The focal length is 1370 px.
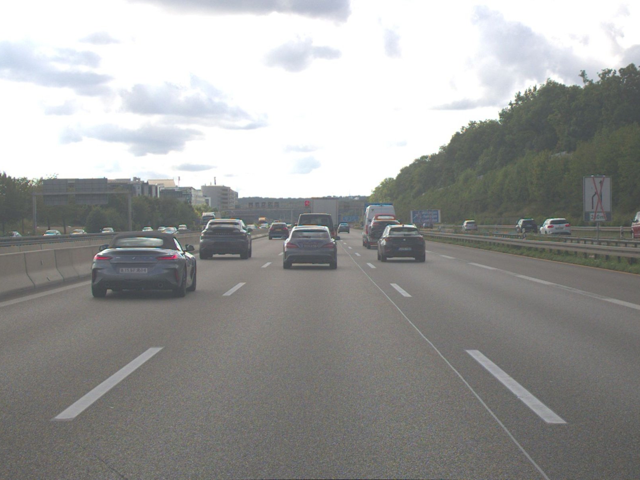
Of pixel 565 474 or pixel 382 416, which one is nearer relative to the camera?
pixel 565 474

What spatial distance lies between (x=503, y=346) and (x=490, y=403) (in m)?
5.42

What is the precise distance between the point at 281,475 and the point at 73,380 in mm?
5487

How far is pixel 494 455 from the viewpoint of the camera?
29.9ft

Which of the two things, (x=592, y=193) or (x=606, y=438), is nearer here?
(x=606, y=438)

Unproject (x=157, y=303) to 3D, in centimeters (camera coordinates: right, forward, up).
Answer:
(-300, 2530, -117)

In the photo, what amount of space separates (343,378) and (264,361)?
5.56 ft

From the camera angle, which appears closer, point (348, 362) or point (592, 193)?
point (348, 362)

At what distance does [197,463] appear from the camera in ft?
28.4

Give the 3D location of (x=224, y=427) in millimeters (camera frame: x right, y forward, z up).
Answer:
(-712, 10265, -1390)

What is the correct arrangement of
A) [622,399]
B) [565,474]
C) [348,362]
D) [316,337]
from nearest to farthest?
[565,474] → [622,399] → [348,362] → [316,337]

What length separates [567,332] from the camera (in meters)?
19.2

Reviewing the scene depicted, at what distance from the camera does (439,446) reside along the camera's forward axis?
9486mm

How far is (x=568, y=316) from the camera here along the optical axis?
22054 millimetres

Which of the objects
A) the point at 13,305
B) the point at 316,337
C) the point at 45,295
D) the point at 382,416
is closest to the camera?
the point at 382,416

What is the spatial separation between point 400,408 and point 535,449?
2.25m

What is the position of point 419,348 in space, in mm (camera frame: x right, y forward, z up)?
(1217, 16849, -1320)

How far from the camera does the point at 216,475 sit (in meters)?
8.29

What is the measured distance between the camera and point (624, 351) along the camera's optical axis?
16235 millimetres

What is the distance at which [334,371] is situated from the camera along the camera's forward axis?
46.6ft

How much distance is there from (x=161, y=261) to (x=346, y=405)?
46.7ft

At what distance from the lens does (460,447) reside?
30.7ft

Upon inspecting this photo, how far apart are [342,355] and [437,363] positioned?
1317 mm
